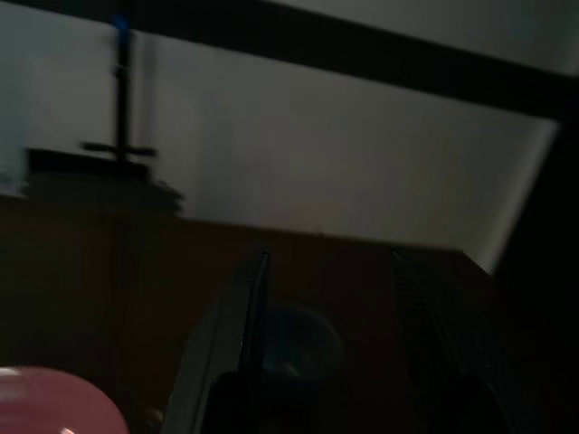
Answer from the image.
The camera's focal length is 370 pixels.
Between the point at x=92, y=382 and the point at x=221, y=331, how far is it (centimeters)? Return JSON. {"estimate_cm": 28.8}
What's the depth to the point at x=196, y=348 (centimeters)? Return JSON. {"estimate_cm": 7.0}
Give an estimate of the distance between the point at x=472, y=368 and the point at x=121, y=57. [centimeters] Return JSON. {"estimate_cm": 125.3}
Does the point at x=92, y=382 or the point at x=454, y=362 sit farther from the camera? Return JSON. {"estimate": "point at x=92, y=382"}
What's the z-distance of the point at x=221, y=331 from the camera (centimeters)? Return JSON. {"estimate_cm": 7.3}
